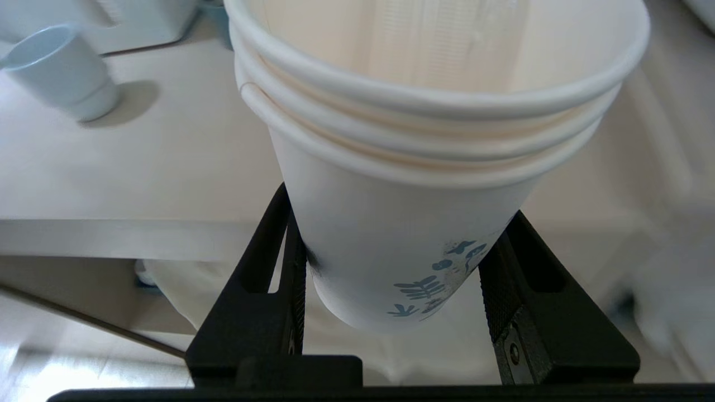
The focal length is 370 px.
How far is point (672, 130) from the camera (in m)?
0.221
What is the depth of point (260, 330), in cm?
7.8
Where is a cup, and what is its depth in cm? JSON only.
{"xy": [53, 63], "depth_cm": 34.3}
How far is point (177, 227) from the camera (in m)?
0.314
